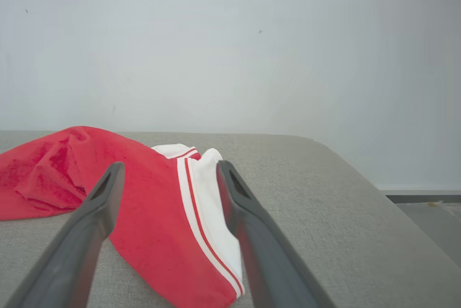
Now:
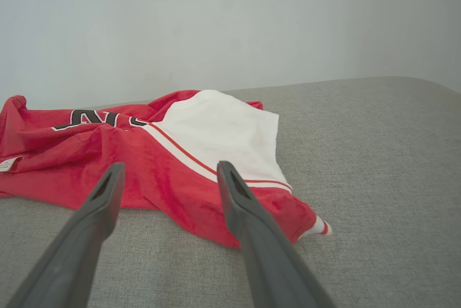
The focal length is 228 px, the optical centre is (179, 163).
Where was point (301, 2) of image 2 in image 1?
[229, 64]
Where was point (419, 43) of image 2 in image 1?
[321, 109]
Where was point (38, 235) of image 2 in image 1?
out of view
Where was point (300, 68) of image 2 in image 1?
[228, 117]
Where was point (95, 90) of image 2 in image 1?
[35, 111]
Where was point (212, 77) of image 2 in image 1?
[153, 114]
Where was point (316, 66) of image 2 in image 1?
[241, 117]
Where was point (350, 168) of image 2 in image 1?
hidden
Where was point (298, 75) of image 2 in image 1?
[226, 122]
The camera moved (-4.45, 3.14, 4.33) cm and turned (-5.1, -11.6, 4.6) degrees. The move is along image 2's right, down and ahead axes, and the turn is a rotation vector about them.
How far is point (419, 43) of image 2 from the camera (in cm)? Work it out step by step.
Match in image 1: (321, 109)
Lens distortion: too large to triangulate
Depth ~ 49.6 cm
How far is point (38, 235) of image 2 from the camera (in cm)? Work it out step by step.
Match in image 1: out of view, so can't triangulate
Depth ~ 22.0 cm
